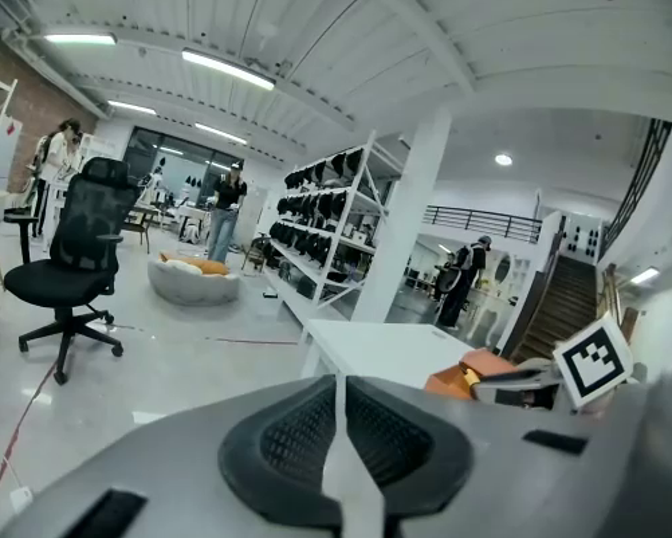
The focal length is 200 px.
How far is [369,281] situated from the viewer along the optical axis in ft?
6.502

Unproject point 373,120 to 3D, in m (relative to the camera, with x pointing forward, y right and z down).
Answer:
(2.638, 0.553, -2.242)

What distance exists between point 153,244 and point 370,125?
169.71 inches

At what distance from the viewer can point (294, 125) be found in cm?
365.4

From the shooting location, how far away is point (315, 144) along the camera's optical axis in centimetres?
428.5

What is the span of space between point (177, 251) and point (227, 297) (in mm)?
2310

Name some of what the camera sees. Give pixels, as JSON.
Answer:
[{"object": "box", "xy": [445, 384]}]

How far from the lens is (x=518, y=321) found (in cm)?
223.2

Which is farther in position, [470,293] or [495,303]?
[470,293]

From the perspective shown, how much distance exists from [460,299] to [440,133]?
259.0cm

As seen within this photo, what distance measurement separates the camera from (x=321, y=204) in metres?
1.924

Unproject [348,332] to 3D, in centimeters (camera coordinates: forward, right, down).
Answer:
(49.2, 3.0, 15.8)

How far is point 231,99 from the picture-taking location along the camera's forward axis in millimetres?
3006

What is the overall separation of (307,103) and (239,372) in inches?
134.72

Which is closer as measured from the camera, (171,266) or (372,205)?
(171,266)

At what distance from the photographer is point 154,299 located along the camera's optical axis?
1544 mm

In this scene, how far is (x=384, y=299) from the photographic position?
76.67 inches

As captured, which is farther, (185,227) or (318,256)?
(185,227)
